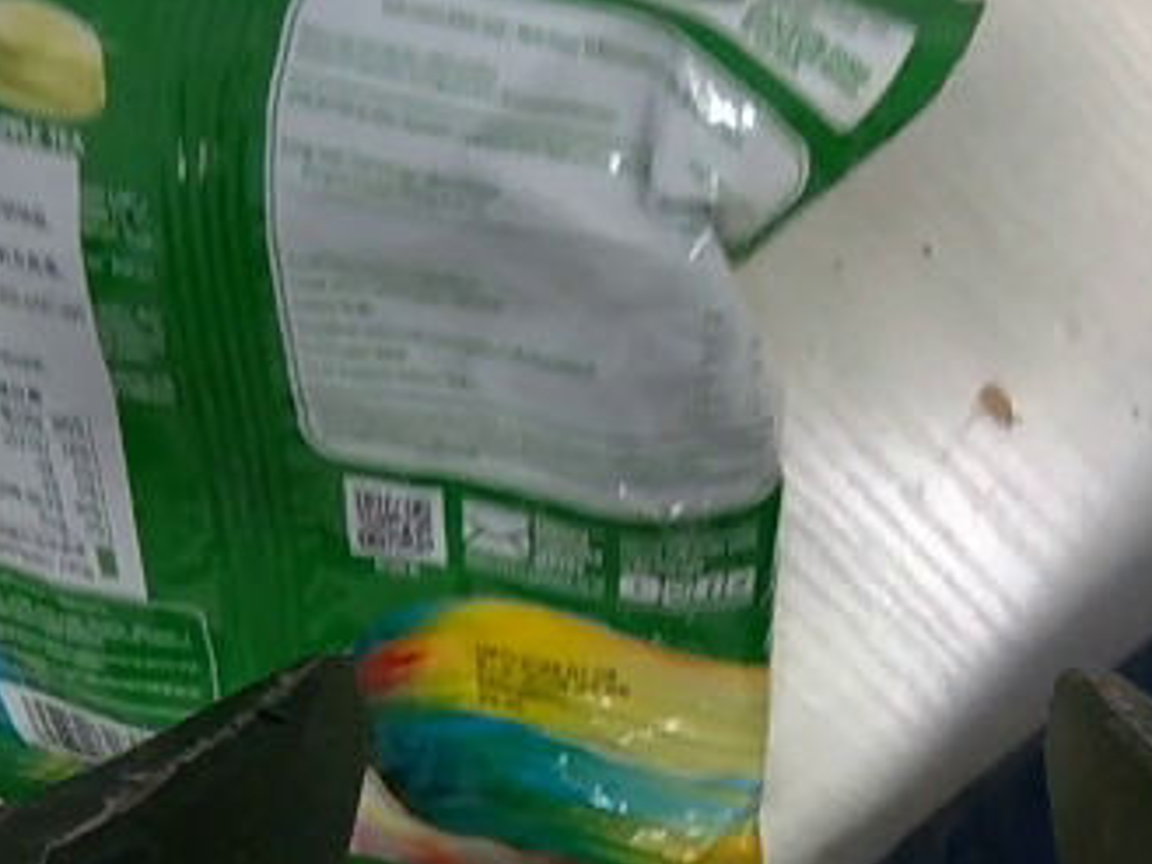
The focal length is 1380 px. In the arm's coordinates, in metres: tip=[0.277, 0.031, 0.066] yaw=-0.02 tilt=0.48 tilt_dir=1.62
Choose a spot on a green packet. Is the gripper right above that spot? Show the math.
Green packet: at (320, 285)
Spot straight below the gripper: (710, 618)
Offset right in the picture ≈ -0.039 m
Offset up in the picture ≈ 0.043 m
Picture right, in the arm's axes = (cos(yaw), sin(yaw)) = (cos(-0.02), sin(-0.02)) = (1.000, -0.020)
Picture up, in the arm's axes = (-sin(yaw), cos(yaw)) = (0.020, 1.000)
Move = offset right · picture right + offset up · picture up = -0.039 · (1.000, -0.020) + 0.043 · (0.020, 1.000) = (-0.038, 0.044) m
New position = tip + move = (0.277, 0.031) + (-0.038, 0.044) = (0.239, 0.075) m
Length of the move = √((-0.038)² + 0.044²) = 0.058 m
Lined up (within 0.02 m)? 0.058 ≥ 0.02, so no
